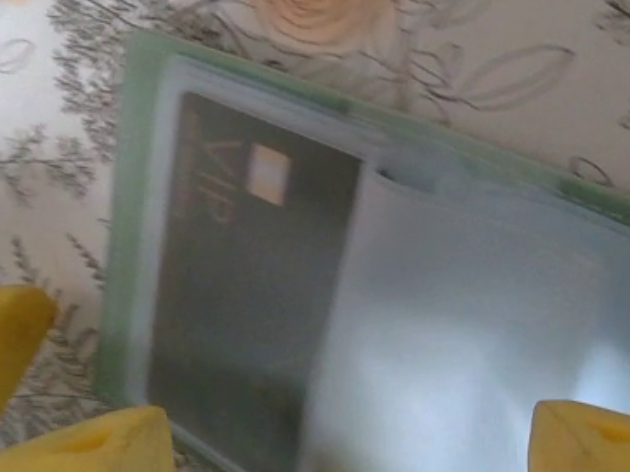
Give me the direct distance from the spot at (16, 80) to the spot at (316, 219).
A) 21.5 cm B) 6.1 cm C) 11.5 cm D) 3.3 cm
C)
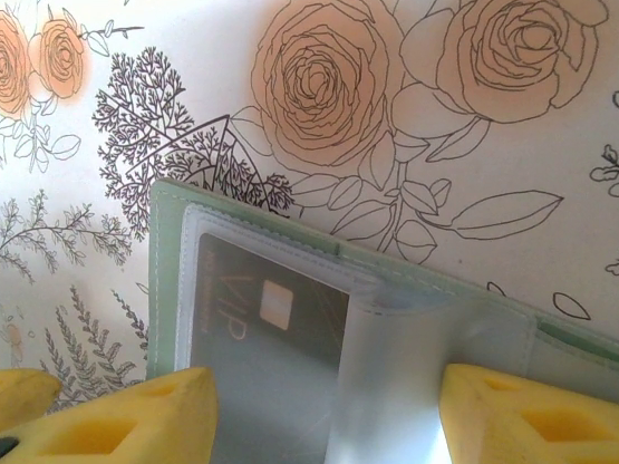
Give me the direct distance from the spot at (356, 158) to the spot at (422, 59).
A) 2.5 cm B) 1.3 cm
A)
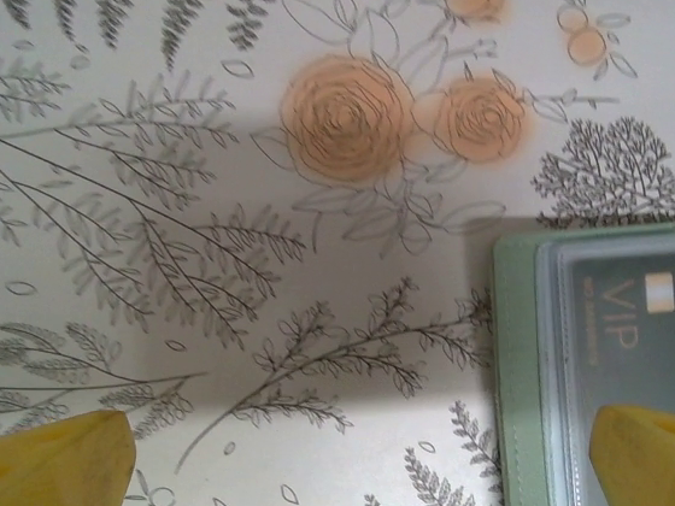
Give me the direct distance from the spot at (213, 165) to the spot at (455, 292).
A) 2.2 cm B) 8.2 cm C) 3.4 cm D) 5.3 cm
B)
